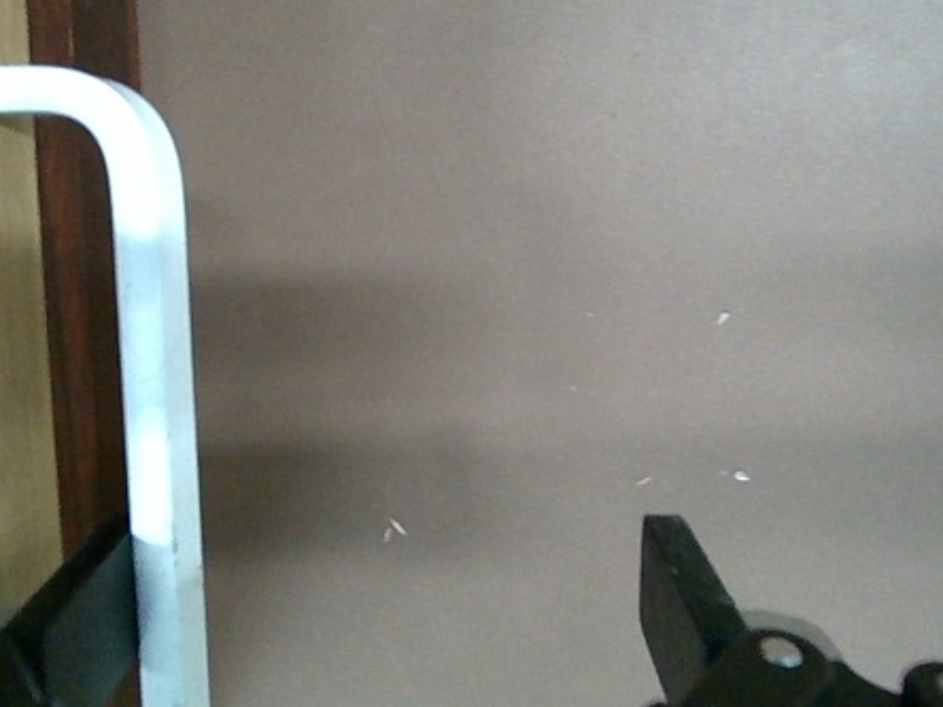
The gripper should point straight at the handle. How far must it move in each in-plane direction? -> 0.040m to the left, then 0.084m up
